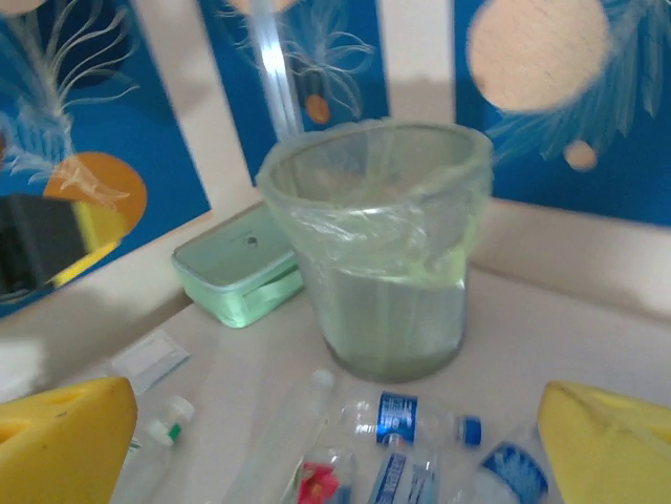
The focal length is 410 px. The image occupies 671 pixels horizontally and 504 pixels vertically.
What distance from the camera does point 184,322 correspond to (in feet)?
2.48

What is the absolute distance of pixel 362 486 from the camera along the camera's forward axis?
1.445ft

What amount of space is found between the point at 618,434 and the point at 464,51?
624mm

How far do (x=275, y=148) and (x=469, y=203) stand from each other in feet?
0.87

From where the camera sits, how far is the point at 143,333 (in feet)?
2.65

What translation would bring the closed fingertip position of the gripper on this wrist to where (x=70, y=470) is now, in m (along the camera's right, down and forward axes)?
(-0.048, 0.005, -0.021)

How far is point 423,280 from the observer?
44.4cm

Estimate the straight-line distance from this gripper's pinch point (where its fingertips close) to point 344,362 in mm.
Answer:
501

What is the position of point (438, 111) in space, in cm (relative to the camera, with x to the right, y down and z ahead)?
(17.1, -22.7, 66.5)

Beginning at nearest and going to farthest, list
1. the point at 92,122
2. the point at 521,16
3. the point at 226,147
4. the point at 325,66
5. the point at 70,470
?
1. the point at 70,470
2. the point at 521,16
3. the point at 92,122
4. the point at 325,66
5. the point at 226,147

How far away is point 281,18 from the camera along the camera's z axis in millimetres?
792

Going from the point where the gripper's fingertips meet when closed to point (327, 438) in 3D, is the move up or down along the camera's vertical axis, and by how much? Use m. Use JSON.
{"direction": "down", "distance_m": 0.195}

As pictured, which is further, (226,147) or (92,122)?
(226,147)

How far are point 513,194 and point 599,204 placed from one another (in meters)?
0.12

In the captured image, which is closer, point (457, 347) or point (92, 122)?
point (457, 347)

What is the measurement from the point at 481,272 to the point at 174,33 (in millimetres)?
675

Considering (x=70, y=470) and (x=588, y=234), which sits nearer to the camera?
(x=70, y=470)

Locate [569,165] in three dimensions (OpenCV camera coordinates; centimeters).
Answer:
(32.9, -12.0, 56.9)

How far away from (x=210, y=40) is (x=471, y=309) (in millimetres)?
658

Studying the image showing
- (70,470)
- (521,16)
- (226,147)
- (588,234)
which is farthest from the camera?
(226,147)

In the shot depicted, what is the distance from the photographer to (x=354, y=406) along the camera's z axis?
0.47m

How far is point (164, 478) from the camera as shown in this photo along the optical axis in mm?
500

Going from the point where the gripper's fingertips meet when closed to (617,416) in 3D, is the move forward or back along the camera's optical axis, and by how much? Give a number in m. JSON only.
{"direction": "back", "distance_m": 0.021}

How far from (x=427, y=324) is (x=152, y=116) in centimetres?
57.9

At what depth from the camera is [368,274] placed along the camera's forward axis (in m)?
0.44

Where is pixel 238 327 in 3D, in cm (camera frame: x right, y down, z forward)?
(-16.5, 13.0, 71.4)

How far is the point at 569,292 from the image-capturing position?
2.175 ft
